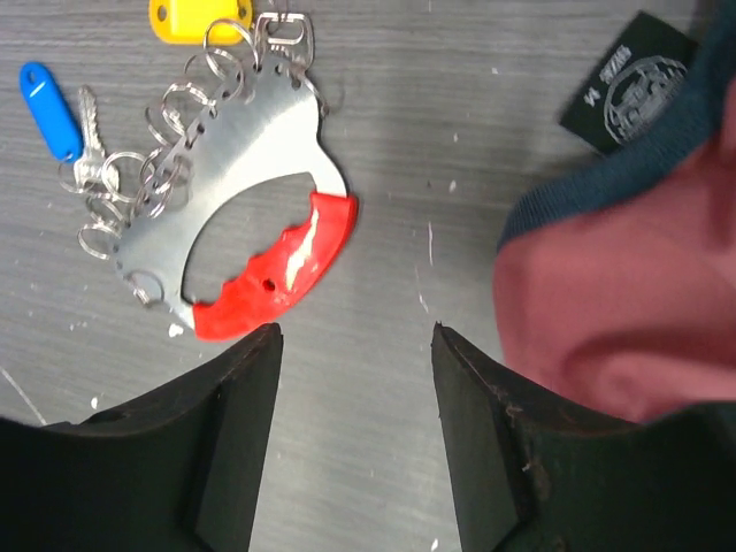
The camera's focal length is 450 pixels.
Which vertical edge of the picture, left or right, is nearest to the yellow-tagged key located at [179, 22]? Left
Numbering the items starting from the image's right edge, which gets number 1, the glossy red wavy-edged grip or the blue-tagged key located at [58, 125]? The glossy red wavy-edged grip
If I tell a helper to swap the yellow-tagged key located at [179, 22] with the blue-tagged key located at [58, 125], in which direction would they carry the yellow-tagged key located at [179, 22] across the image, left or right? Left
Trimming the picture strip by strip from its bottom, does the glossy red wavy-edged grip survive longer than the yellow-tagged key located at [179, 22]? No
